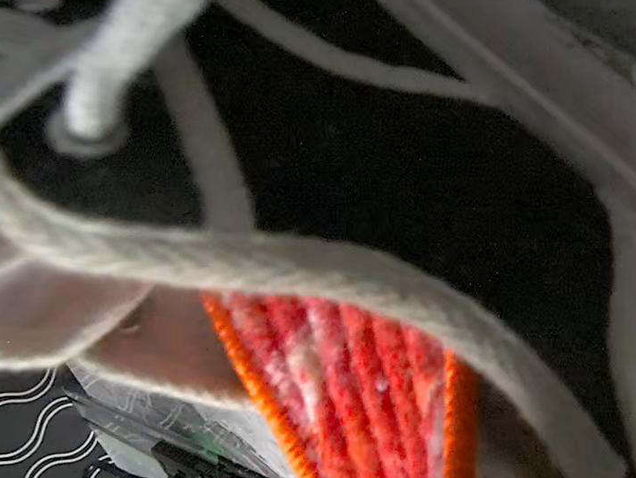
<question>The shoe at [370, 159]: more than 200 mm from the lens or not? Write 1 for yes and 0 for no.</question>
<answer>0</answer>
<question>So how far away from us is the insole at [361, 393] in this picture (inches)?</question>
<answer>4.9 in.</answer>
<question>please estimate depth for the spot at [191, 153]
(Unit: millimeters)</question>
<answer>85 mm.</answer>
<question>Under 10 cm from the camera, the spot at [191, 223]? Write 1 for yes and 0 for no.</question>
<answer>1</answer>
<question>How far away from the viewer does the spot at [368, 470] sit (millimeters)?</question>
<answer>125 mm.</answer>
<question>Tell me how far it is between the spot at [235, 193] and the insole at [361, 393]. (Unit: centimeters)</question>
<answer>5.8 cm.</answer>
